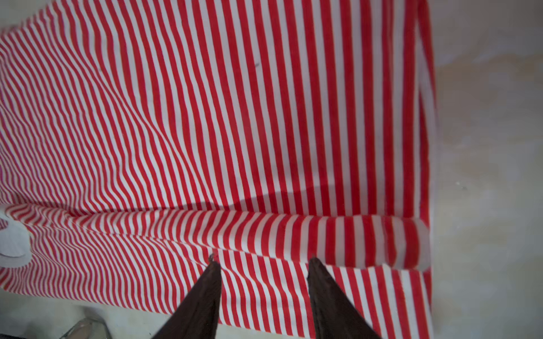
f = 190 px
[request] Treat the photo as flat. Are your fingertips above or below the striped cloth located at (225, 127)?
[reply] In the photo, the fingertips are below the striped cloth located at (225, 127).
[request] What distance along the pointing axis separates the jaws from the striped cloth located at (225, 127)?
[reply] It's 2.8 in.
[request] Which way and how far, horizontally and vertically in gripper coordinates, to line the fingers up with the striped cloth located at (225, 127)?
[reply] It's 1.0 in to the left and 1.8 in up in the gripper's frame.
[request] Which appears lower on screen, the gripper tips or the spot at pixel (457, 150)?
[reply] In the photo, the gripper tips appear lower than the spot at pixel (457, 150).
